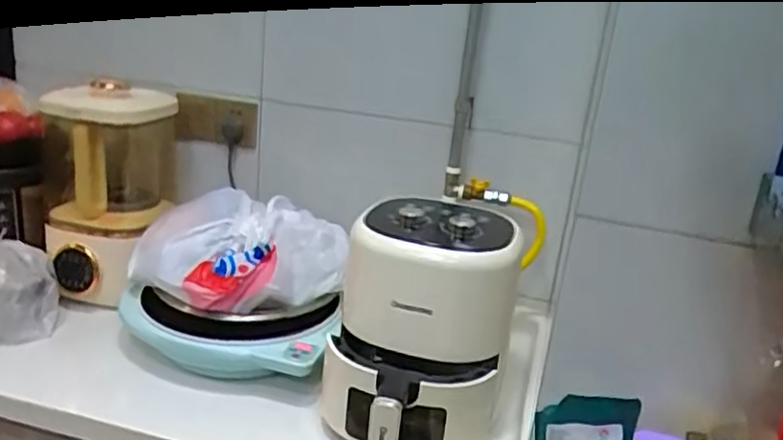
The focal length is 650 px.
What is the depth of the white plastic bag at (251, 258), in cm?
99.3
